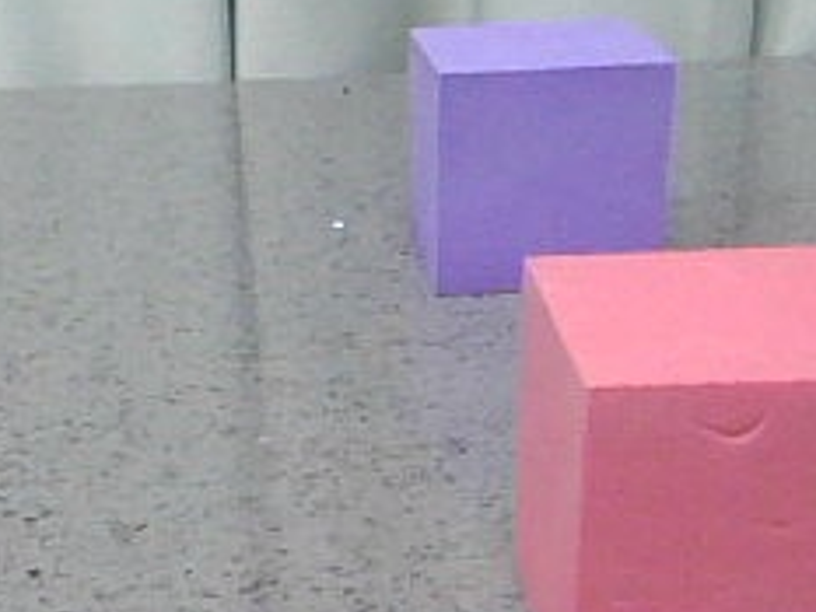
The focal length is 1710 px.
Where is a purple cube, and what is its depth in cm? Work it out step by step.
Pixel: (544, 117)
Edge pixels: (416, 159), (668, 151)
Size in the image = sqrt((668 - 416)^2 + (159 - 151)^2) = 252 px
True size ≈ 6.5 cm
Distance from the camera = focal length * true size / size in the image = 1710 * 6.5 / 252 = 44.1 cm
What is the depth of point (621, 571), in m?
0.257
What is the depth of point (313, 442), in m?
0.375
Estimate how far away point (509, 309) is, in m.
0.444
